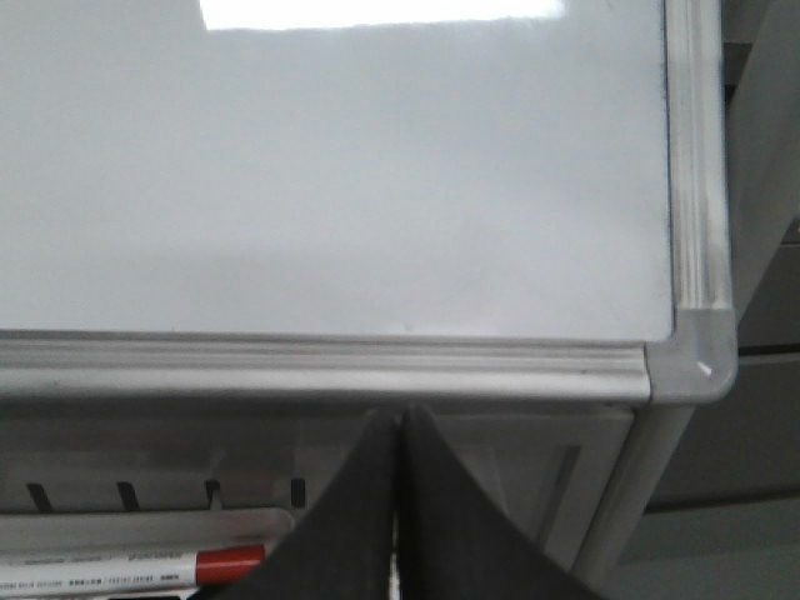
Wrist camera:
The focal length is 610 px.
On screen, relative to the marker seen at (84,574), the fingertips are higher.
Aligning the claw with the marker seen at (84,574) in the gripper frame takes 5.7 inches to the left and 5.9 inches down.
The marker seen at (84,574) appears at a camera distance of 11.0 inches.
